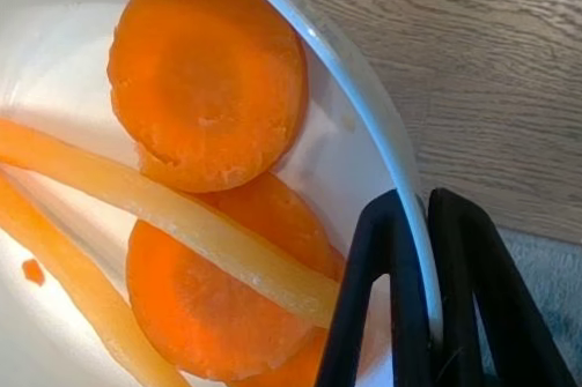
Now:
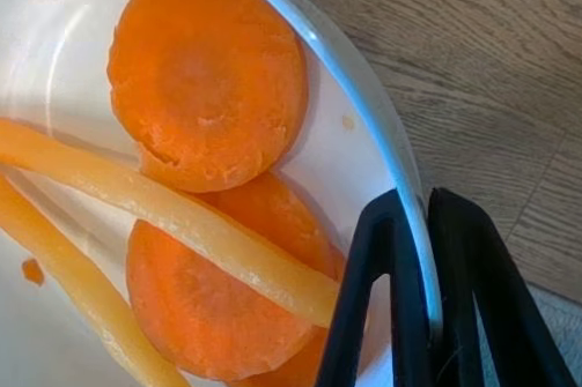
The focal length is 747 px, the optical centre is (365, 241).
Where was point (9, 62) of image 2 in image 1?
moved
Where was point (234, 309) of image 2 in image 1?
moved
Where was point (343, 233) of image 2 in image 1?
moved
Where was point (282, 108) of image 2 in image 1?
moved
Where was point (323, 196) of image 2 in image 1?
moved
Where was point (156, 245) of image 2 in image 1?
moved
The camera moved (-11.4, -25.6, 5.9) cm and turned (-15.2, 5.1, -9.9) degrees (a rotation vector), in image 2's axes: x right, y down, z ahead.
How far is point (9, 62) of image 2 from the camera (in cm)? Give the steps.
Match in image 1: it moved, so can't triangulate
Estimated depth ≈ 14.4 cm
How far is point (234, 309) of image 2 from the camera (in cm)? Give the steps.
Match in image 1: it moved, so can't triangulate
Estimated depth ≈ 13.9 cm
